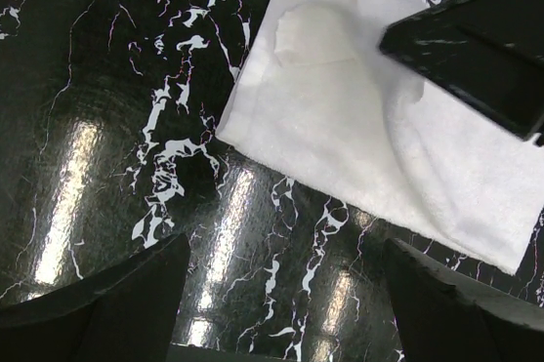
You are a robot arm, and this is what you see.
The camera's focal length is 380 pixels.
### Give the depth of the towel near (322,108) relative to the camera. (in meters) Round it. Just the number.
0.31

### Is the towel found on the right side of the jaws from the camera's view? Yes or no?
yes

